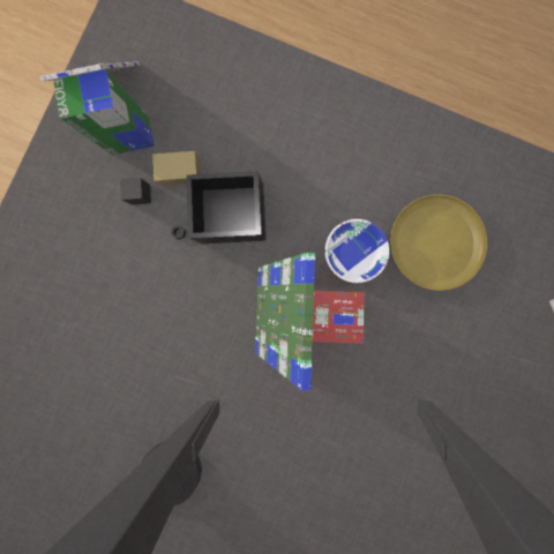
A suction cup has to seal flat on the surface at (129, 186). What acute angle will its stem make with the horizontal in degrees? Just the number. 90
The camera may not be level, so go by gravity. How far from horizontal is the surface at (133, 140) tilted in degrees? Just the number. 90
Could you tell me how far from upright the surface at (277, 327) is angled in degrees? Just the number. 21
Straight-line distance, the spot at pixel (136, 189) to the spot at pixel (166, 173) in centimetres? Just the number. 5
